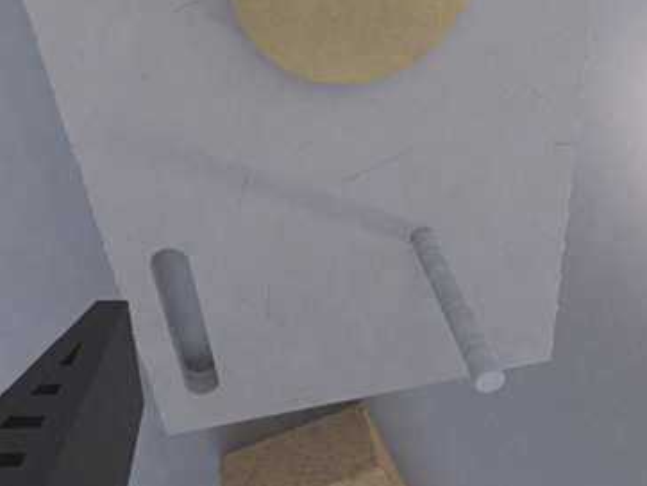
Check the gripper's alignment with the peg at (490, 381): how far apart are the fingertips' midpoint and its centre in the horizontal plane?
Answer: 46 millimeters
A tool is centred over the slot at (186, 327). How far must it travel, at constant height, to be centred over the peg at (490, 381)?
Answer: 65 millimeters
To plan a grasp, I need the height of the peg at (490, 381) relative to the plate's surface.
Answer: 49 millimeters
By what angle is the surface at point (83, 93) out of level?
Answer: 0°
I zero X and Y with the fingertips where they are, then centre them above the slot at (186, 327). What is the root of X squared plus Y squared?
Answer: 79 millimeters
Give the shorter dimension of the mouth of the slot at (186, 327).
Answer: 9 millimeters
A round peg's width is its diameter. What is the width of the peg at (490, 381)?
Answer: 6 millimeters
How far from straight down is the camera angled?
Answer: 39°
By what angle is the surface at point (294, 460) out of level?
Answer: 90°
